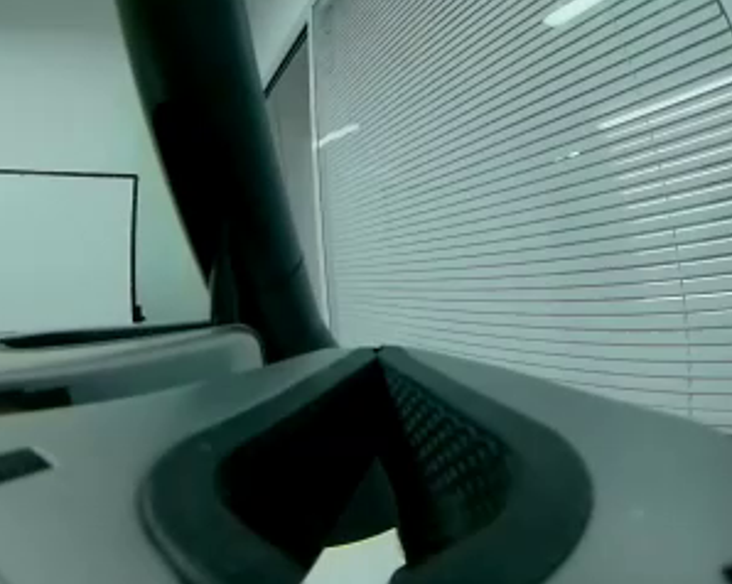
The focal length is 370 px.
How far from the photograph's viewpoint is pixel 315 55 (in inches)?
49.01

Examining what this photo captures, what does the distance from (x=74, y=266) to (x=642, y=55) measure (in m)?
1.891

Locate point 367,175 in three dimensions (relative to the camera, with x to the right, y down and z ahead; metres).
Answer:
(0.001, -0.329, 1.020)

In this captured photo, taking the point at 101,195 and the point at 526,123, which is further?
the point at 101,195

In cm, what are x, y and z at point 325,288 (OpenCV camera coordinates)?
(-14.2, -1.0, 132.3)

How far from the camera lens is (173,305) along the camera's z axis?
1936 mm

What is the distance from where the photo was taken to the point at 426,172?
0.798m

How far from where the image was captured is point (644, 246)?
428 millimetres

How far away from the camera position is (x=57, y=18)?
1.529 metres

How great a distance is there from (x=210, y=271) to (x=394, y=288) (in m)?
0.847

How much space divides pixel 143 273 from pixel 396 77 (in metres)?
1.706

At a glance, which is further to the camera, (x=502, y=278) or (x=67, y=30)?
(x=67, y=30)

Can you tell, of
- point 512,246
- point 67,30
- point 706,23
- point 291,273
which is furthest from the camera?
point 67,30

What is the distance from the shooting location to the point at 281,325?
15.4 cm

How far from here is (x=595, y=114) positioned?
44.0 cm

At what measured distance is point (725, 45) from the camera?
0.853ft

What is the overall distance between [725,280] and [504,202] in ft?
1.229

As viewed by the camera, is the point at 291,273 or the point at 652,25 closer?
the point at 291,273

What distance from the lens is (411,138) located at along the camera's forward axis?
82.6 centimetres

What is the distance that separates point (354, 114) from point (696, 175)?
0.927 metres

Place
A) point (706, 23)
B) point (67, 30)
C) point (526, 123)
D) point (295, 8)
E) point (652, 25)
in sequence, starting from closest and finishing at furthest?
point (706, 23), point (652, 25), point (526, 123), point (295, 8), point (67, 30)

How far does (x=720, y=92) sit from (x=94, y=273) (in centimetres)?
191.6

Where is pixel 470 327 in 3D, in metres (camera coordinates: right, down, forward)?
(0.209, 0.077, 0.757)
